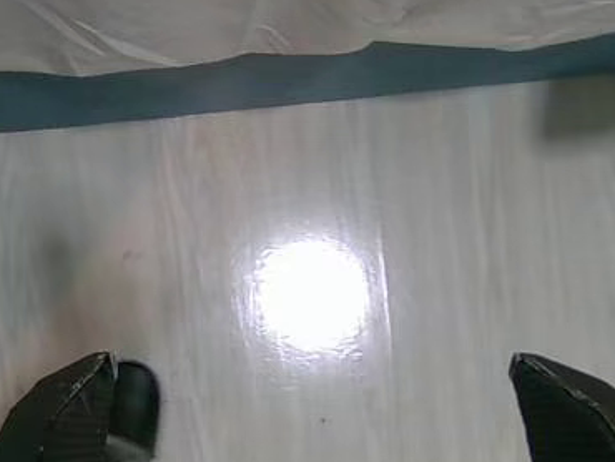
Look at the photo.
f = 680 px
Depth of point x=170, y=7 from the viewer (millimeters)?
414

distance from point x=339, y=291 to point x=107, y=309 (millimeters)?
231

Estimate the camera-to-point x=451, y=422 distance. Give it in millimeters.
689

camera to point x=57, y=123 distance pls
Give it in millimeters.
635

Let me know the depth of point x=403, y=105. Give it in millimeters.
691

